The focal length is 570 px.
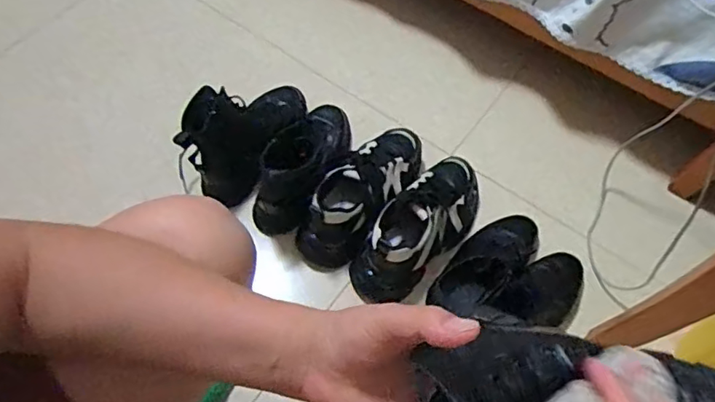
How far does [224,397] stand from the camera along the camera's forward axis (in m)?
0.778

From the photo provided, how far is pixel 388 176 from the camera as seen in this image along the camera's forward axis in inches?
34.39

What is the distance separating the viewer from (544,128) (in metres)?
1.027

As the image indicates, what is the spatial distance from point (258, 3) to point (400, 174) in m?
0.574

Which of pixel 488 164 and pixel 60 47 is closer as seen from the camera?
pixel 488 164

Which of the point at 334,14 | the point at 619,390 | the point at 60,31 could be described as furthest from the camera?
the point at 334,14

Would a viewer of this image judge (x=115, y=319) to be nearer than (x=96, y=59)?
Yes

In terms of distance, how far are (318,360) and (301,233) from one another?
1.850 ft

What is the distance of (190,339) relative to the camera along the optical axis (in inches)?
14.12

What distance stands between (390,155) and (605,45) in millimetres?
373

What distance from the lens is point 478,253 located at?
2.765 ft

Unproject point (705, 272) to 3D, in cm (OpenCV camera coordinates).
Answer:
(34.9, 7.2, 57.1)

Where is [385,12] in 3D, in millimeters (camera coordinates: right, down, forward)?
(60, -400, 1209)

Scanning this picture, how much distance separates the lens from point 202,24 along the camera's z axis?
1156mm

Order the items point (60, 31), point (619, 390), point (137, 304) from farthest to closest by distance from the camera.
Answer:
point (60, 31), point (137, 304), point (619, 390)

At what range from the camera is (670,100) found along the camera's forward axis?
0.881 meters

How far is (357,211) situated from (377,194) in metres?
0.038

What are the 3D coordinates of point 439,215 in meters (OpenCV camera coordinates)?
(0.120, 0.022, 0.837)

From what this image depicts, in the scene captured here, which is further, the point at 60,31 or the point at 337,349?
the point at 60,31

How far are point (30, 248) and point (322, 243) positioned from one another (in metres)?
0.543

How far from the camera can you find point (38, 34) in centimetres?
111.7

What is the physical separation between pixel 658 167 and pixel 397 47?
550 mm

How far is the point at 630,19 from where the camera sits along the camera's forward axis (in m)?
0.835
